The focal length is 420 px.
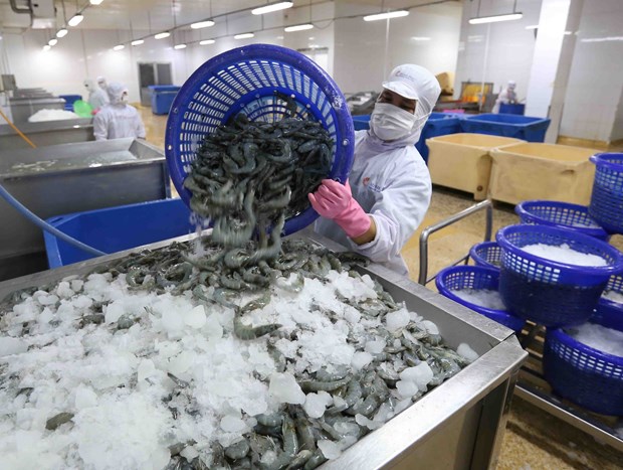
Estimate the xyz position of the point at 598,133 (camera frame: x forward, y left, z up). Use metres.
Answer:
(10.16, -6.98, 2.47)

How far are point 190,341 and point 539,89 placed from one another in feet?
35.3

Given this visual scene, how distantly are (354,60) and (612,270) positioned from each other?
1343 cm

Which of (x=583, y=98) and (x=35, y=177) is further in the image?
(x=583, y=98)

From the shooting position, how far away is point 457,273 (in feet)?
9.24

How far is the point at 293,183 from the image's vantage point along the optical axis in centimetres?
169

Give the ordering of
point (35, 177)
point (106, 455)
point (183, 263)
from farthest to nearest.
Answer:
point (35, 177) > point (183, 263) > point (106, 455)

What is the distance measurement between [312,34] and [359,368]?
1497cm

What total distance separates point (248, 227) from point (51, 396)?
2.56 ft

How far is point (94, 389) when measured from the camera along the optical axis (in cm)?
108

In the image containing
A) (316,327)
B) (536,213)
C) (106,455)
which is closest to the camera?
(106,455)

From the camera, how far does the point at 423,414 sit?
1007mm

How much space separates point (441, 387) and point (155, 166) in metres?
2.70

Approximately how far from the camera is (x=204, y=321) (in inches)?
50.9

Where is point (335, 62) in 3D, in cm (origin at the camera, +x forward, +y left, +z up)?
(1369, -77, 563)

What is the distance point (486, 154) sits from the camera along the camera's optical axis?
607 cm

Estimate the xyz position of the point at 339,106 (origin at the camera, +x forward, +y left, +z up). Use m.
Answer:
(1.49, -0.10, 0.46)

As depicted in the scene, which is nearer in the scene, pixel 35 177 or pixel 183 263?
pixel 183 263

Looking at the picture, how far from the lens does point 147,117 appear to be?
691 inches

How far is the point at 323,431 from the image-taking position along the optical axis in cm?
103

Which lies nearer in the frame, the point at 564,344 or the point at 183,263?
the point at 183,263

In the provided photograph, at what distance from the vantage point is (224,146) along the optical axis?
5.60ft

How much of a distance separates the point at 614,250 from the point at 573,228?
25.1 inches
